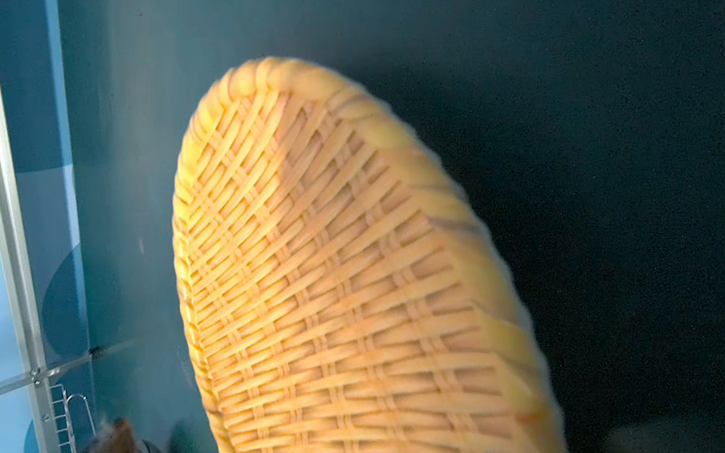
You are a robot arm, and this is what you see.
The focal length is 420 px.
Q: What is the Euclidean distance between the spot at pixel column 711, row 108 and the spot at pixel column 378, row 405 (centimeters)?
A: 9.2 centimeters
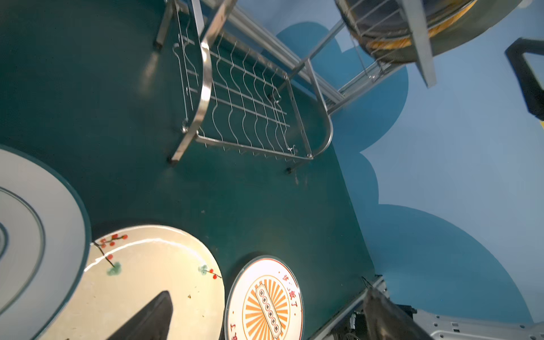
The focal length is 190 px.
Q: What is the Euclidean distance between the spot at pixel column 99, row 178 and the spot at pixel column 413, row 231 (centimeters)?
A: 85.4 centimeters
